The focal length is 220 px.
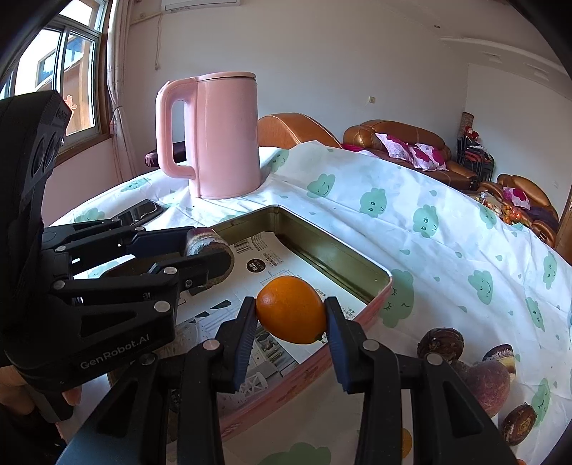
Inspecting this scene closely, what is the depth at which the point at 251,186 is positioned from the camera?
14.75 inches

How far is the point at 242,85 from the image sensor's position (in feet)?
0.873

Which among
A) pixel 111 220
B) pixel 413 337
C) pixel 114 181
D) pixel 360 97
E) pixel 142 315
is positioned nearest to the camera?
pixel 142 315

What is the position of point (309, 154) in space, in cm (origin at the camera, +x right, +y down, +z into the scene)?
(4.1, -17.8, 39.8)

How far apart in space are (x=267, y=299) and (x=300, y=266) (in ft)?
0.380

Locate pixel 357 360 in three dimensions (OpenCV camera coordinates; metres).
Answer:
(0.026, 0.042, 0.071)

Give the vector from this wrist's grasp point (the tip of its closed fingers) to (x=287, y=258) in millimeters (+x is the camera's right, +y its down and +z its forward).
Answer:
(-2, -24, 102)

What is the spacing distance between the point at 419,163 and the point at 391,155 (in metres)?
0.455

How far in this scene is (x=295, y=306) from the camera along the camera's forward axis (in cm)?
10.3

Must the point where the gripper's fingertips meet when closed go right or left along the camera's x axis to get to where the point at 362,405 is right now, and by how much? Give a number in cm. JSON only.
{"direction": "right", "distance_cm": 4.9}

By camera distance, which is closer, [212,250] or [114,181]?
[212,250]

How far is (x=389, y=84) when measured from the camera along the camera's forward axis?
2135 mm

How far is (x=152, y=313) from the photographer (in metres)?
0.068

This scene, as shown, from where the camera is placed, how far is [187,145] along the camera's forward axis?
315 millimetres

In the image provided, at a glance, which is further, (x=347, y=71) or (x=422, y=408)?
(x=347, y=71)

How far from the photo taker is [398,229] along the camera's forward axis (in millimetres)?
292

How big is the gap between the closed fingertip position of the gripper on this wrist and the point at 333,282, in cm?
8.6

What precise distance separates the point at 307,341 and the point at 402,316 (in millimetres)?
120

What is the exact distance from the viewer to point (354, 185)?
1.158 ft

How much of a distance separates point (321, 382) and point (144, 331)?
0.392ft

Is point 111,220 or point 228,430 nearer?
point 228,430

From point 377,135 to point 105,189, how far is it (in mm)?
2836

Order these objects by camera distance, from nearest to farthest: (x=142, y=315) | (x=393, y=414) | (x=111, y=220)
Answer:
(x=393, y=414), (x=142, y=315), (x=111, y=220)

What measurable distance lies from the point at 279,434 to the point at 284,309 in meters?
0.086

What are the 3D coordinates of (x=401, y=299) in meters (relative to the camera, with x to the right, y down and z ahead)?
(0.109, 0.051, 0.189)

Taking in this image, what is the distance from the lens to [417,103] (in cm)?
238.5

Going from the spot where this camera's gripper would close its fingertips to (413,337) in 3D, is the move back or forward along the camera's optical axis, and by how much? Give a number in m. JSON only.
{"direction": "forward", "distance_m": 0.026}
